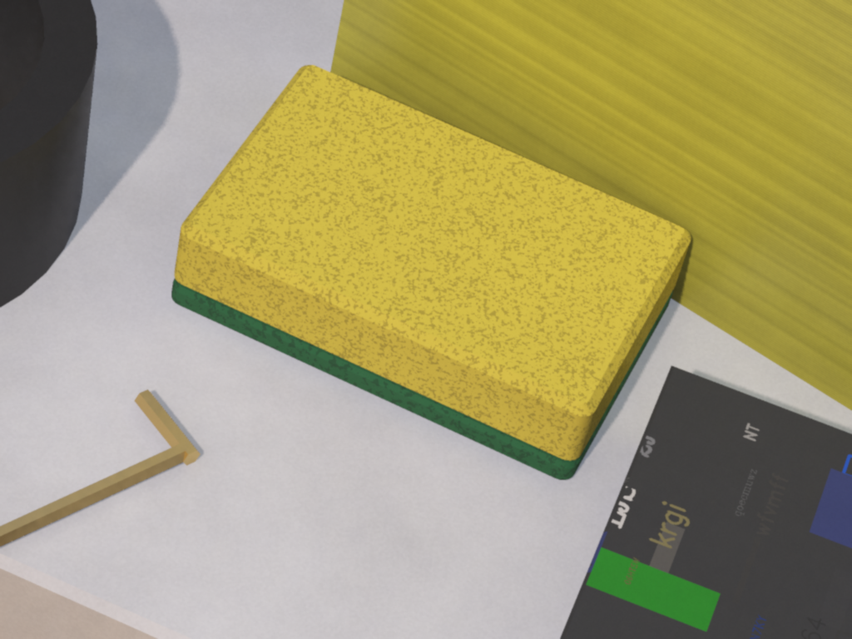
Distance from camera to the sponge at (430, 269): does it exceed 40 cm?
Yes
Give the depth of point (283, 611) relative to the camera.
Around 58.5 cm
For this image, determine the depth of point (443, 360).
Around 60.8 cm
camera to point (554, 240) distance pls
Around 63.2 cm
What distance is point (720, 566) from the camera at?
Around 57.8 cm
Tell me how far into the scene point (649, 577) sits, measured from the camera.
Around 57.3 cm
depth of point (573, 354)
Around 61.0 cm
